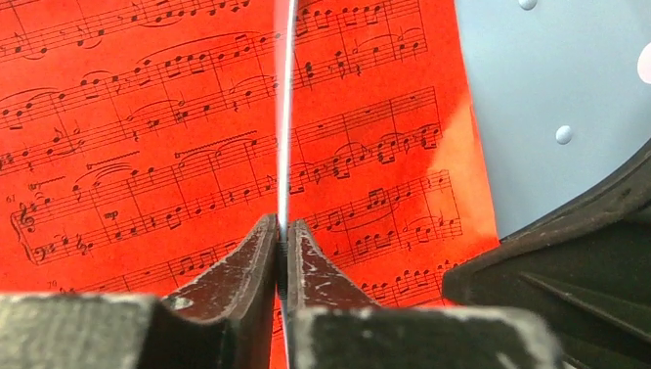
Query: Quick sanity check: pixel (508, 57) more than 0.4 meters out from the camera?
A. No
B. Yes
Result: A
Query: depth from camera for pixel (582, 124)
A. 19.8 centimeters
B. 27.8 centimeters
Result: A
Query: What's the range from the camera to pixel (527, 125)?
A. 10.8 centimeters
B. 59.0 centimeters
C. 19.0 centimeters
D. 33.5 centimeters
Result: C
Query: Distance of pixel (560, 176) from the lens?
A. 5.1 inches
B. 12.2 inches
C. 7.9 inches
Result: C
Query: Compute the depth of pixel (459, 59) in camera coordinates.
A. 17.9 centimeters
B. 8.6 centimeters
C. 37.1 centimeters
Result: A
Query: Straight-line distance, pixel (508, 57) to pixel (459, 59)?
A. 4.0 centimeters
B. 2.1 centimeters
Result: B
